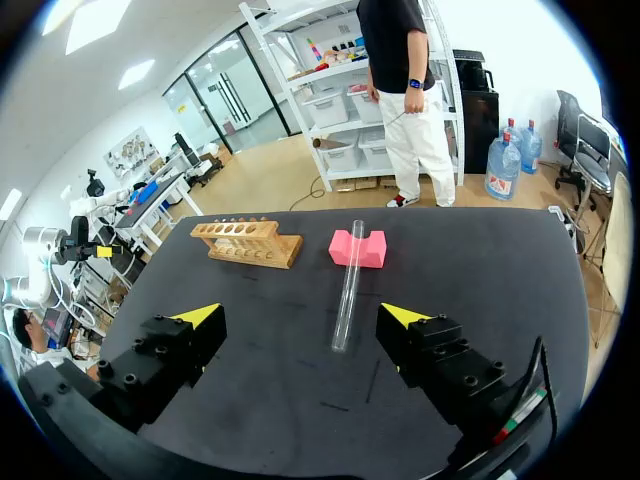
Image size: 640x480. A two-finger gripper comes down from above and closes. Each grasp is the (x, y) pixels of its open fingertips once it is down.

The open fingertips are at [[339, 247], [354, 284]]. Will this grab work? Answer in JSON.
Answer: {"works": false, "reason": "too_narrow"}

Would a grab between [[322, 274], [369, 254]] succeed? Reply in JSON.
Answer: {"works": false, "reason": "finger_hits_object"}

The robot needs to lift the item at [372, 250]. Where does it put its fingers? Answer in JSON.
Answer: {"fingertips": [[330, 257], [383, 270]]}

